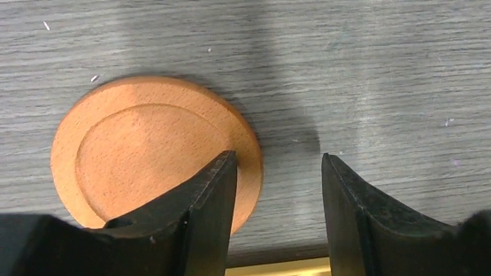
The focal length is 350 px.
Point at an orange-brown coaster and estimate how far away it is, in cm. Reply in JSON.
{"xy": [140, 135], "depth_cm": 14.6}
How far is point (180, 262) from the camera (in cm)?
6.7
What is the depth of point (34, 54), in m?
0.133
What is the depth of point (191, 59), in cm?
14.0
